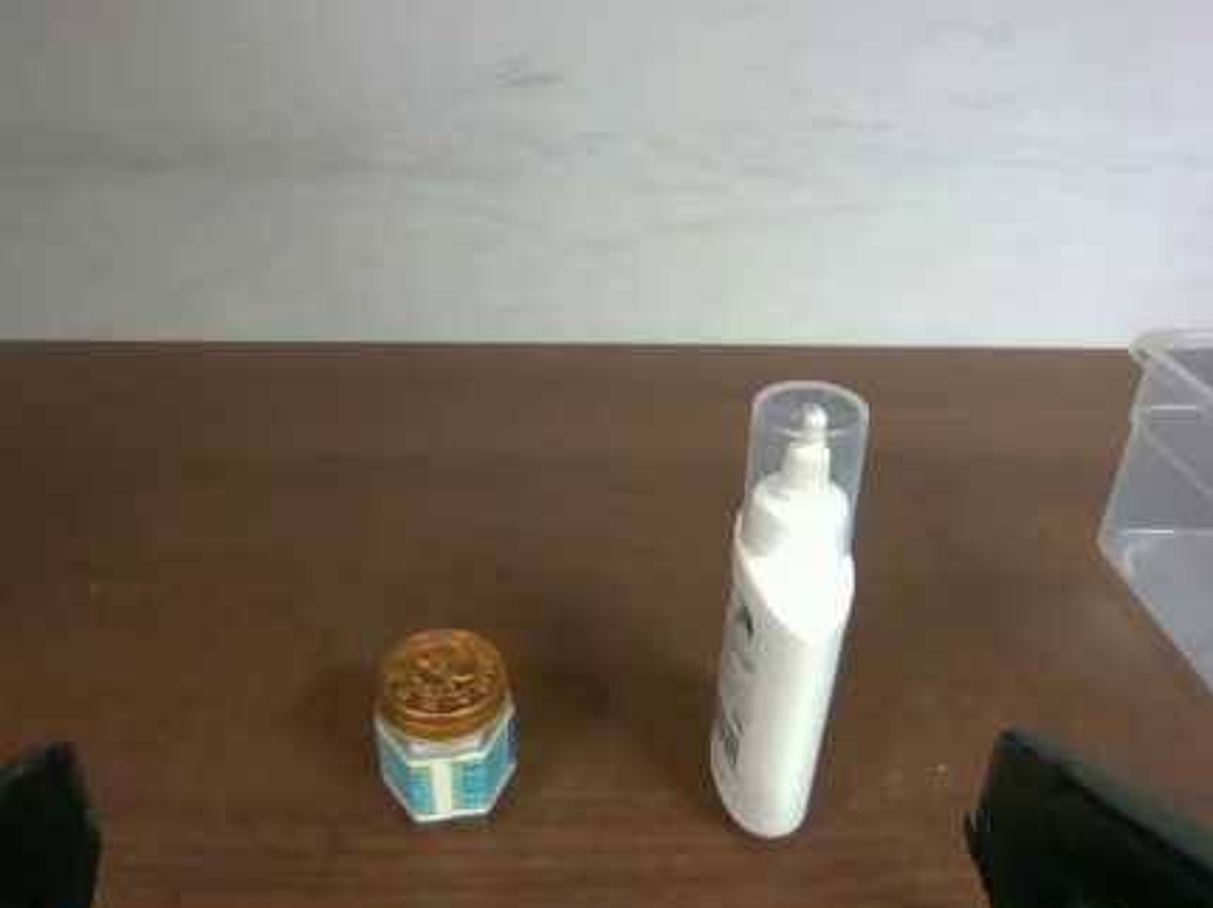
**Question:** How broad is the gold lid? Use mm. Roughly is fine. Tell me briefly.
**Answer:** Side to side, the width of the gold lid is about 38 millimetres.

